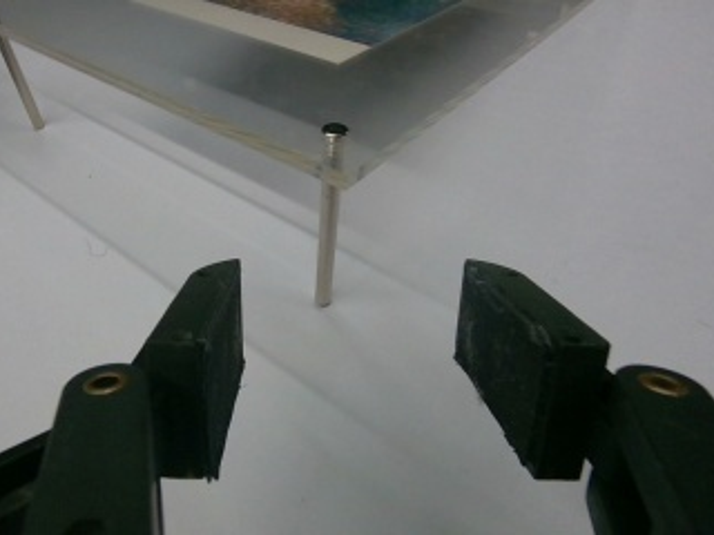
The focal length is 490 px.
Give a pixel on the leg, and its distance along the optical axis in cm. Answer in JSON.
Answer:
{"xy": [326, 239], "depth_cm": 16.4}

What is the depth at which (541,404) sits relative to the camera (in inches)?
2.92

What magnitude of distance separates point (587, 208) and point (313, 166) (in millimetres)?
132

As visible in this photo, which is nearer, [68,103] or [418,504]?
[418,504]

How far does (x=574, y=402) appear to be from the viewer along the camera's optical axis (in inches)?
2.88

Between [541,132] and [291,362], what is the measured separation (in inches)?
6.54

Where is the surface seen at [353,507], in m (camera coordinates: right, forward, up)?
(-0.001, 0.141, -0.070)

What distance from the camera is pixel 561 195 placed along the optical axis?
21.7 cm

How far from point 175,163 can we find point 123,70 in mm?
62

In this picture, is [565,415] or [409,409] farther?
[409,409]

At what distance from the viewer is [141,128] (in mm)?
260

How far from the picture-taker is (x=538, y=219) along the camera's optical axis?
0.208m

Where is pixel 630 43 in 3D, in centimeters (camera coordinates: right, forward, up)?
(15.3, 28.7, 12.6)

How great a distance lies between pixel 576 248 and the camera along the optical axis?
0.649 ft

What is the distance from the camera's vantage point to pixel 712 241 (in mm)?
198

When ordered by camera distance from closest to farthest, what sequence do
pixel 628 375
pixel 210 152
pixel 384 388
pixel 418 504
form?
pixel 628 375 → pixel 418 504 → pixel 384 388 → pixel 210 152

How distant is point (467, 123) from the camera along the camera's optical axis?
0.250 metres

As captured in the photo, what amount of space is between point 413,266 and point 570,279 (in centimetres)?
5.7
